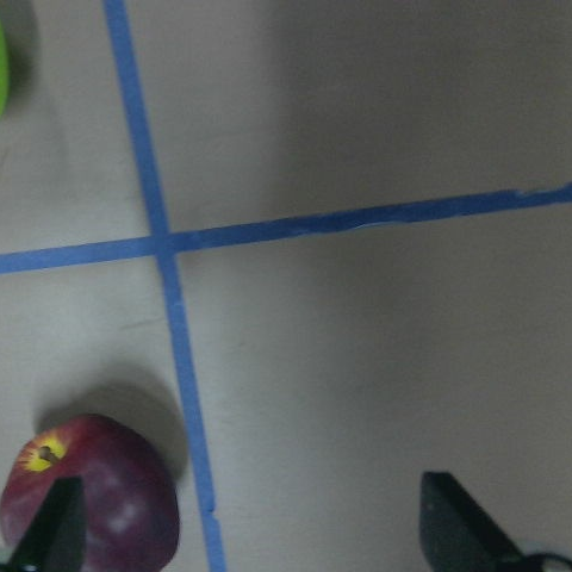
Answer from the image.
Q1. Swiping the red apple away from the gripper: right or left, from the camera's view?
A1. left

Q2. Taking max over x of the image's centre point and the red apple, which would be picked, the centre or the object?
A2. the centre

